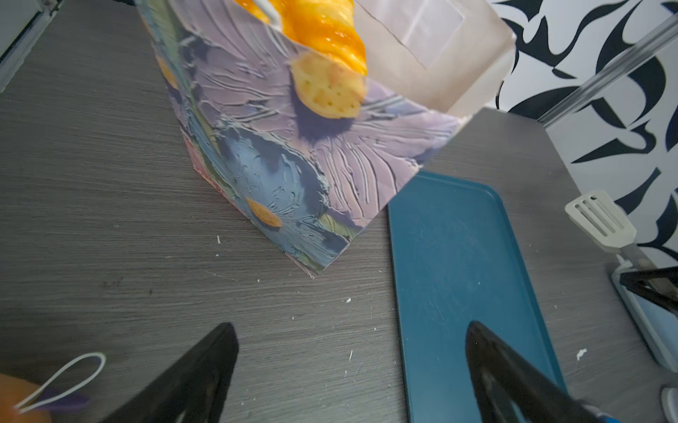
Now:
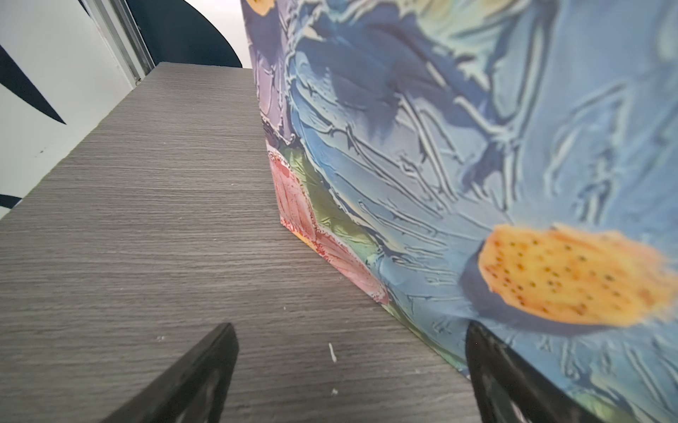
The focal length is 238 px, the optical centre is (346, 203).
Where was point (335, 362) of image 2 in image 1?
[219, 243]
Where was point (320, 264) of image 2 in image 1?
[217, 196]
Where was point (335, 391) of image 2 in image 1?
[217, 255]
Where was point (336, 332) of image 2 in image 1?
[222, 231]
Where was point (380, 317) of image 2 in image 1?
[248, 225]
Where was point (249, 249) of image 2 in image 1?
[171, 182]
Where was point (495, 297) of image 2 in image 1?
[267, 212]
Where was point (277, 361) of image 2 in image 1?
[187, 241]
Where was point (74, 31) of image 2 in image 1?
out of view
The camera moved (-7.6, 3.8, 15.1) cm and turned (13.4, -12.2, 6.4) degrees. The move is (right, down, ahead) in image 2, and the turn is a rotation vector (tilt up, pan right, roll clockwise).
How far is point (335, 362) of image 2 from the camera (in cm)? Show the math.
Same point in image 1: (219, 243)
Lens distortion: small, but non-square pixels can throw off triangulation
Depth ~ 14.4 cm
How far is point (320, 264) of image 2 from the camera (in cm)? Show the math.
Same point in image 1: (217, 196)
Lens distortion: small
Without the rotation = (217, 196) rotated by (-13.4, 12.2, -6.4) degrees = (277, 262)
Shift in x = 277 - 320 = -43 px
Pixels from centre = 277 - 346 = -69 px
Depth = (focal length * move right - pixels from centre * move ahead) / shift = (238 * (-7.6) - (-69) * 15.1) / (-43) = (-1808.8 - (-1041.9)) / (-43) = -766.9 / (-43) = 17.8 cm
